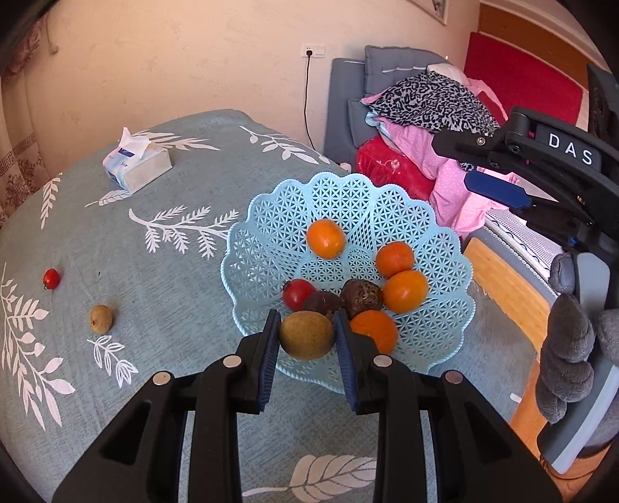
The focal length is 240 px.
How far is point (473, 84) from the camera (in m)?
1.323
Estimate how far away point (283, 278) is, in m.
0.223
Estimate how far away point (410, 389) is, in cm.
6.0
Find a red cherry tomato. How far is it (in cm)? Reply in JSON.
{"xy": [297, 290], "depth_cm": 19.3}
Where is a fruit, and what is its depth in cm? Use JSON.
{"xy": [325, 236], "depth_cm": 22.4}
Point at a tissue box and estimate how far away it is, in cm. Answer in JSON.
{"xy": [132, 173], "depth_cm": 27.6}
